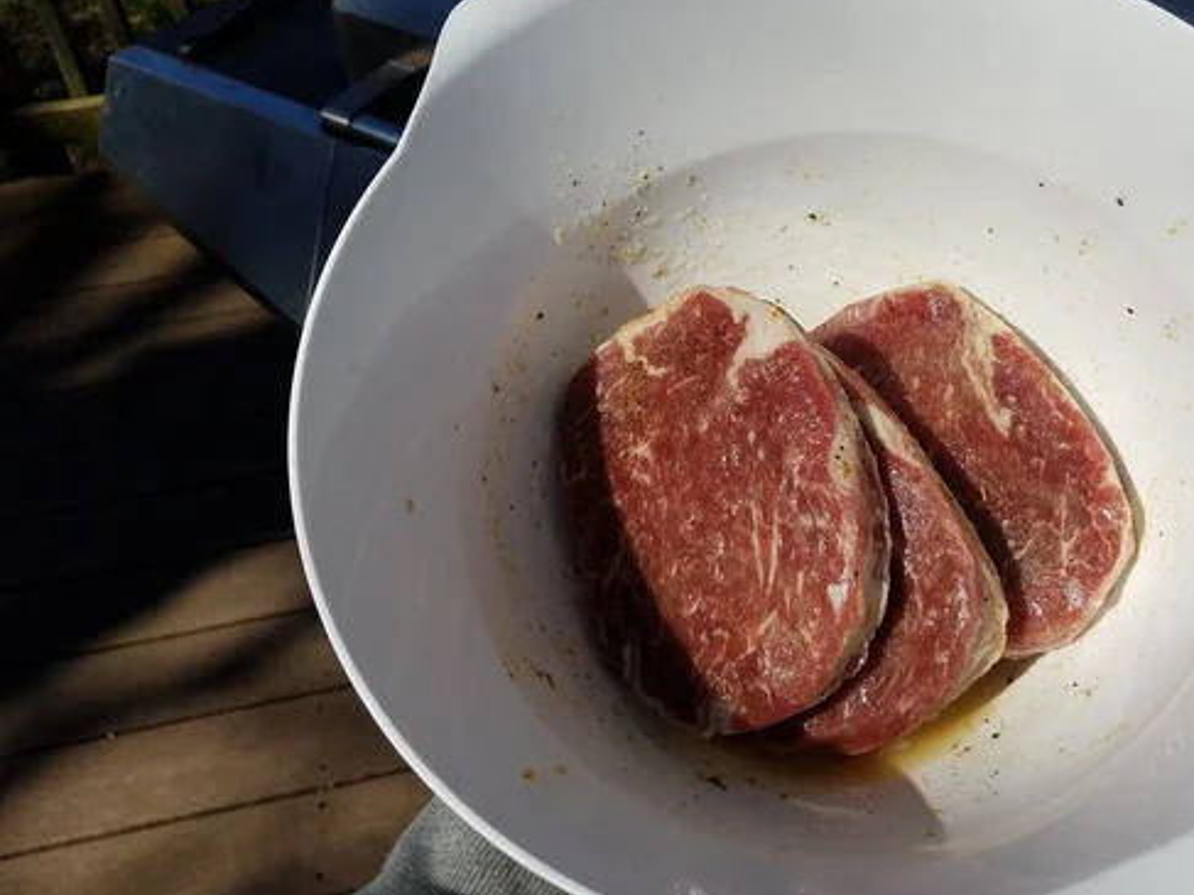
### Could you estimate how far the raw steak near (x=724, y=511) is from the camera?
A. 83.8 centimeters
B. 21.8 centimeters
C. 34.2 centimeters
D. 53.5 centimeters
D

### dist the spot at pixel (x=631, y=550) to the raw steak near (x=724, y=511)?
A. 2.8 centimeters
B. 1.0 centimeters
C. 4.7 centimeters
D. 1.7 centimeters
A

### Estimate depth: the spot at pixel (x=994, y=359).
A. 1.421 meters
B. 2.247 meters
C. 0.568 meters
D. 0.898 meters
C

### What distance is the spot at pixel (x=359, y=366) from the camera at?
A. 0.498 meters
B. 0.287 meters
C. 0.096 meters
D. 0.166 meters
A

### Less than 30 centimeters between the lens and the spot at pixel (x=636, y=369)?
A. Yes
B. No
B

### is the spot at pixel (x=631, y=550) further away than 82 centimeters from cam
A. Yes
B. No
B

